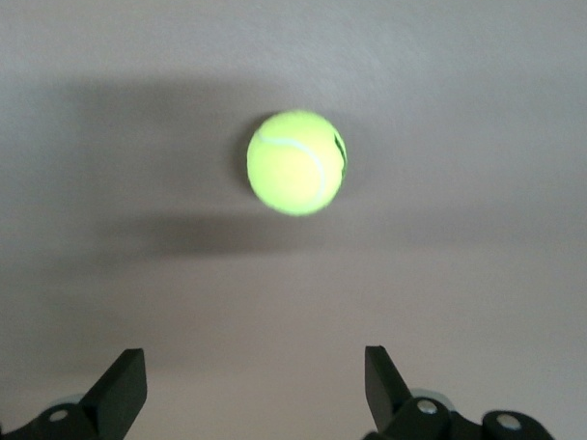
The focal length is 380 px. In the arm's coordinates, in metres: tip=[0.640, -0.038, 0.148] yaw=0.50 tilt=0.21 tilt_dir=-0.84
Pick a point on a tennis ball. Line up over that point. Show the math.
Tennis ball: at (295, 150)
Where the gripper would land: (256, 236)
Offset right in the image ~ 0.026 m
Offset up in the image ~ 0.077 m
Image right, in the arm's axes = (cos(yaw), sin(yaw)) = (cos(0.50), sin(0.50)) = (0.878, 0.479)
Image up, in the arm's axes = (-sin(yaw), cos(yaw)) = (-0.479, 0.878)
Move = offset right * image right + offset up * image up = 0.026 * (0.878, 0.479) + 0.077 * (-0.479, 0.878) = (-0.014, 0.080) m
New position = tip + move = (0.640, -0.038) + (-0.014, 0.080) = (0.626, 0.042) m
Distance to move = sqrt((-0.014)**2 + 0.080**2) = 0.081 m
Lined up already (within 0.02 m)? 0.081 >= 0.02, so no
